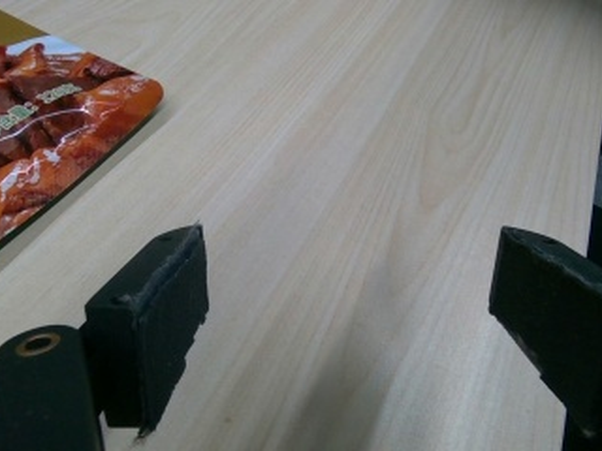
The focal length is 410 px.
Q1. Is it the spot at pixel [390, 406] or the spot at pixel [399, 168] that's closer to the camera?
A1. The spot at pixel [390, 406] is in front.

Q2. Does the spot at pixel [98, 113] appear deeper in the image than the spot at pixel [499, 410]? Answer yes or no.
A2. yes

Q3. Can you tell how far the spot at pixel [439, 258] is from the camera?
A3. Roughly 15.8 centimeters.

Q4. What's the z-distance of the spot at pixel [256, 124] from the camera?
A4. Somewhere near 18.4 centimeters.

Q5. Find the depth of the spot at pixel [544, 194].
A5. Roughly 18.2 centimeters from the viewpoint.

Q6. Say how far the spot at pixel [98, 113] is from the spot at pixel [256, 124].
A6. They're about 6.5 centimeters apart.

